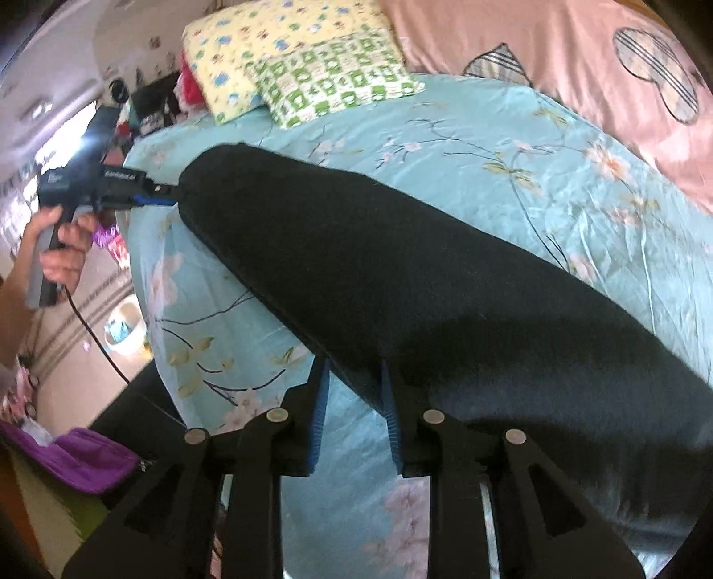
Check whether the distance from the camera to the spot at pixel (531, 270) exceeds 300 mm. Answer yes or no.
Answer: No.
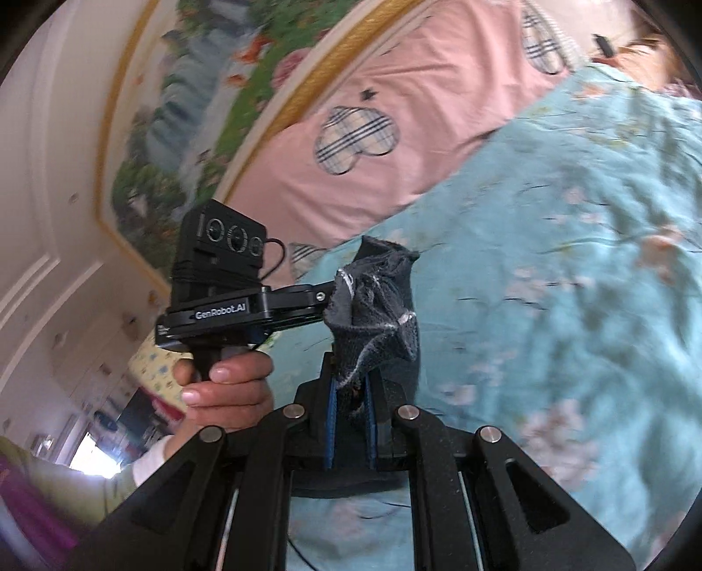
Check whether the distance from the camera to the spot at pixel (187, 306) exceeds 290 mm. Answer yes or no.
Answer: No.
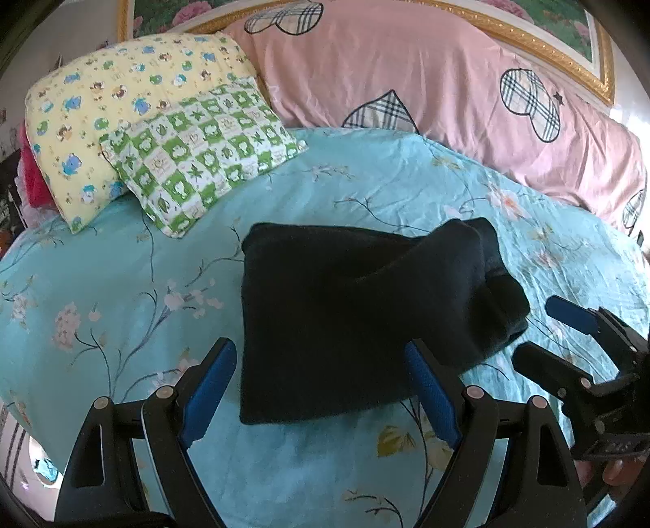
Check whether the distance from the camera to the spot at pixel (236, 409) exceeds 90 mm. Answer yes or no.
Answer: Yes.
